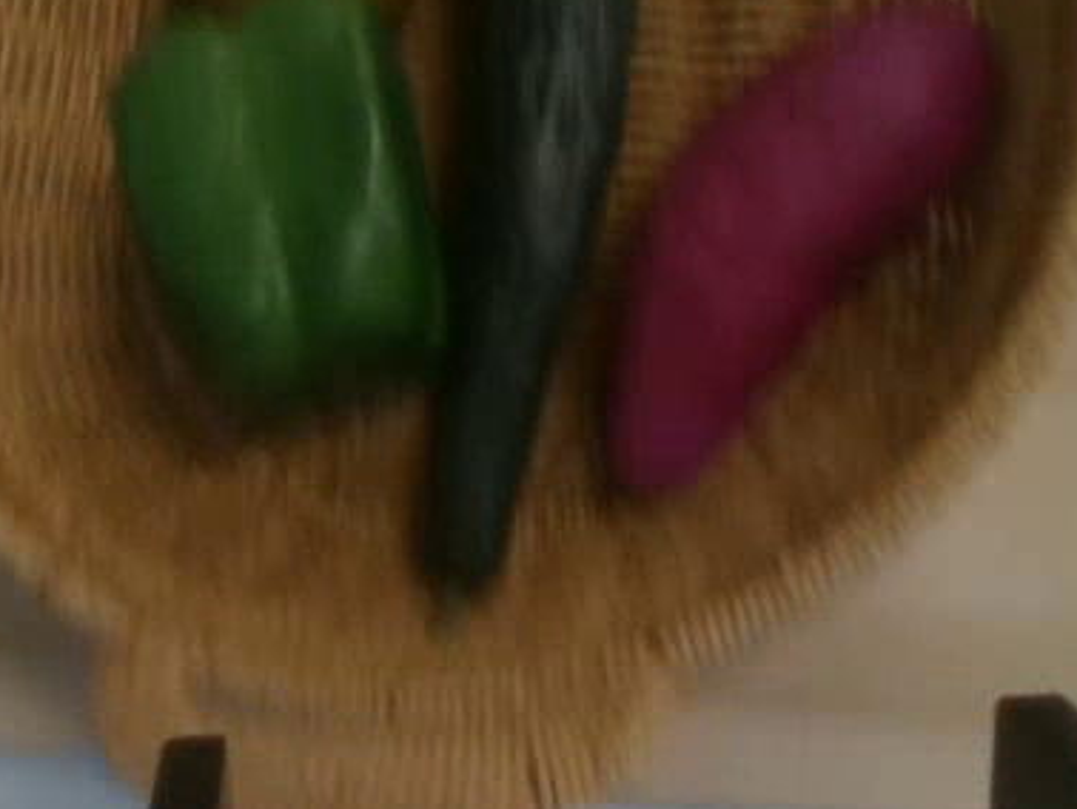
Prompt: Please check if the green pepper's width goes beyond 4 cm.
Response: yes

